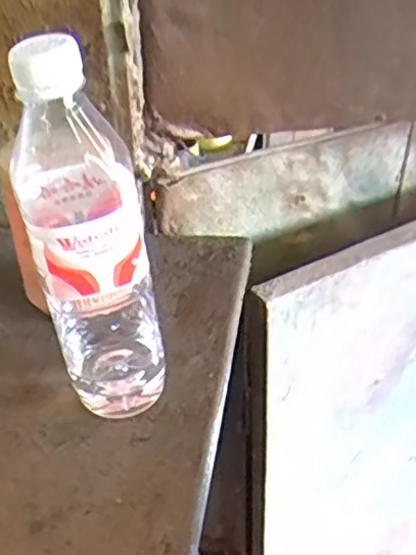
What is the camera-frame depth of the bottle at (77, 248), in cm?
38.2
